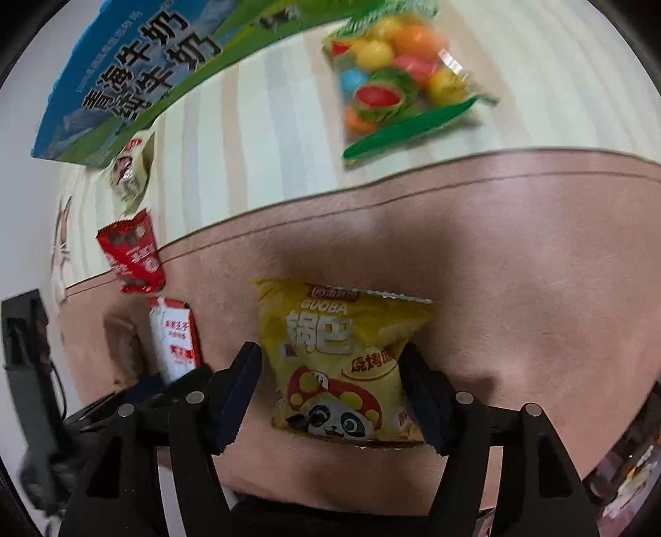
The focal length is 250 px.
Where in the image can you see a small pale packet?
(132, 174)

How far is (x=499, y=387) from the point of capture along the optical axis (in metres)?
0.101

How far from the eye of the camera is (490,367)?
101mm

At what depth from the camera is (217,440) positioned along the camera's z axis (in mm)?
58

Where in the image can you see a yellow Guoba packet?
[339, 359]

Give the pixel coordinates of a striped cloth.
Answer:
(269, 124)

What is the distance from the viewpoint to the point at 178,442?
0.047 meters

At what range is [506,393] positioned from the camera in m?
0.100

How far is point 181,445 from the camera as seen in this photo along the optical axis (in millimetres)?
47

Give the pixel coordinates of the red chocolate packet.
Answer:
[132, 252]

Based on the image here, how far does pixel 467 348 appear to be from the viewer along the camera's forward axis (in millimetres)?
104

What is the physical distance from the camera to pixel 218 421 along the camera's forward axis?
64 mm
